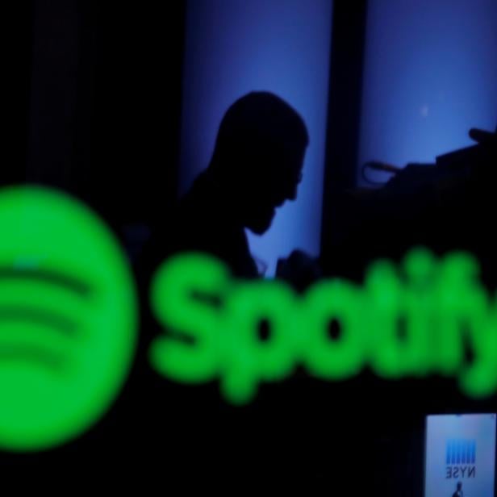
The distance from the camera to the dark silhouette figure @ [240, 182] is 1.8 metres.
